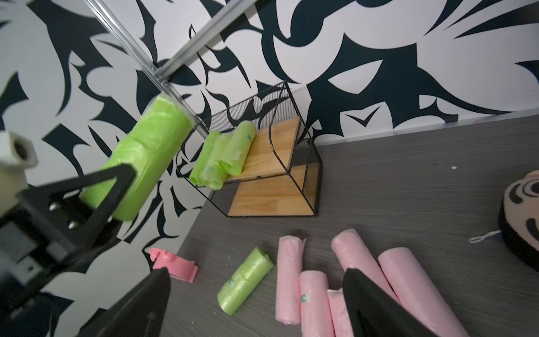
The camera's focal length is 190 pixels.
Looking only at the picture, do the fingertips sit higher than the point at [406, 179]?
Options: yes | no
no
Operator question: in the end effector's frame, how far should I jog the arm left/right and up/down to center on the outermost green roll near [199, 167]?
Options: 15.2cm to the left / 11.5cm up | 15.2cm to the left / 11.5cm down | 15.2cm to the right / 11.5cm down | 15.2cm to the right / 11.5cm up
15.2cm to the left / 11.5cm down
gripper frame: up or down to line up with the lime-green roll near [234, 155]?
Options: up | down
down
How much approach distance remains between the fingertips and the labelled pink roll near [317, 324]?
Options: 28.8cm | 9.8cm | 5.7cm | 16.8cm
9.8cm
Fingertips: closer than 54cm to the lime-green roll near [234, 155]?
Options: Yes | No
Yes
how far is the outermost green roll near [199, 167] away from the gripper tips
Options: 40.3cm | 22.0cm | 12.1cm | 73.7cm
40.3cm
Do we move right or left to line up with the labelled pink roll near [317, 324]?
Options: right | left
right
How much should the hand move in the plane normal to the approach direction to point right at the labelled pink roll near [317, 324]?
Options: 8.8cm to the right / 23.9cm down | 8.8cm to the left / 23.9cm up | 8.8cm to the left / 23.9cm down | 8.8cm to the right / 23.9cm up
8.8cm to the right / 23.9cm down
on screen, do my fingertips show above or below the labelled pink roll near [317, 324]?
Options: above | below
above
